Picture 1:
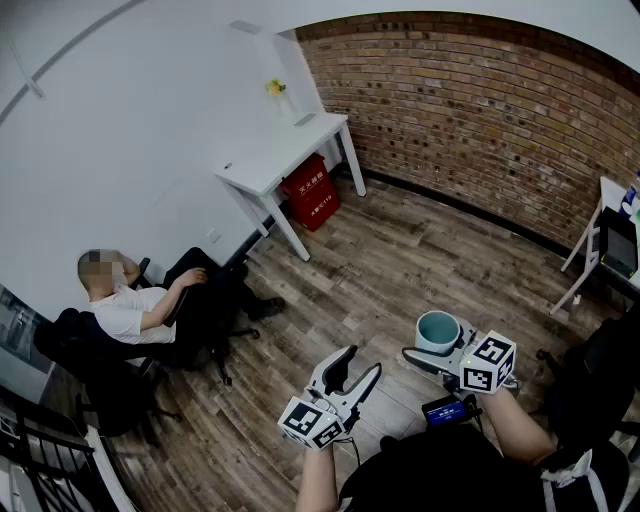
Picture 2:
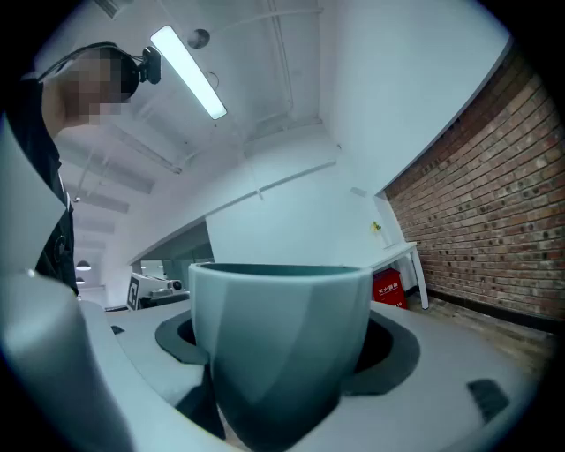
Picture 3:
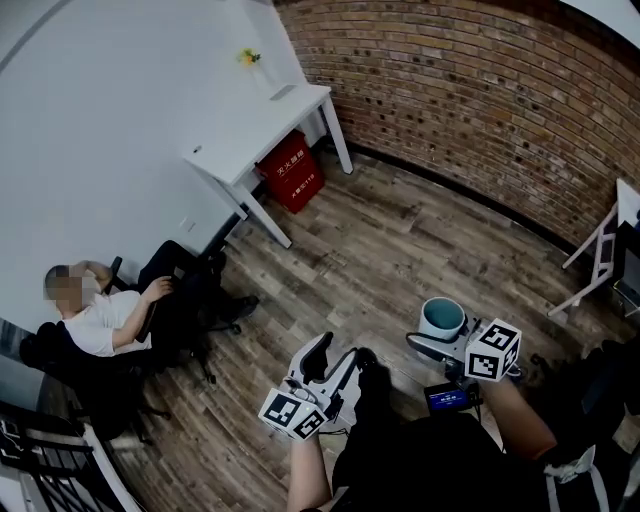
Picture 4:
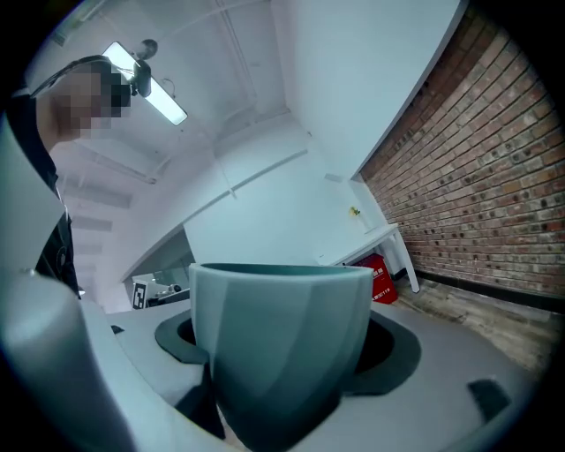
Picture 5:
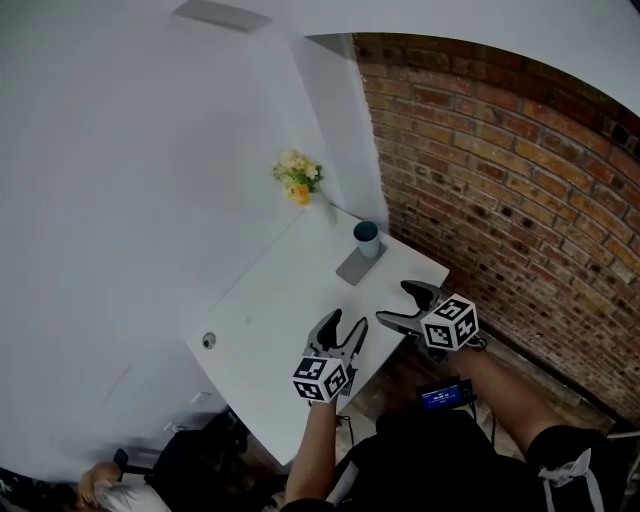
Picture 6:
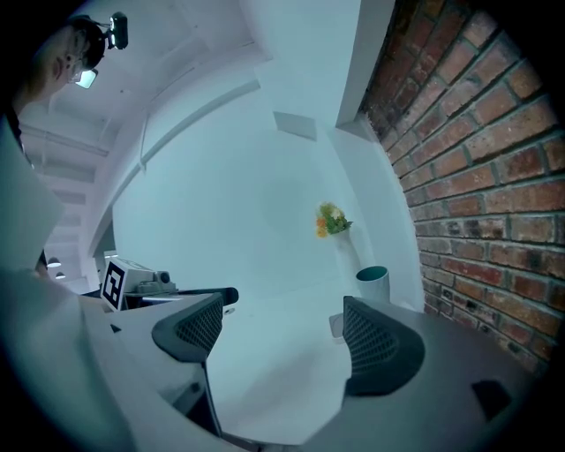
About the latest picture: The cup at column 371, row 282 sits 0.8 feet from the camera.
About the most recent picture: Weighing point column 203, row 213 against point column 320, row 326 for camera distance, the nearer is point column 320, row 326.
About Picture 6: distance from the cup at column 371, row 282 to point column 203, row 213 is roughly 2.8 feet
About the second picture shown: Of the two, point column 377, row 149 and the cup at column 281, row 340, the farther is point column 377, row 149.
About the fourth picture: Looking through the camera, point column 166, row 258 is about 7.7 feet away.
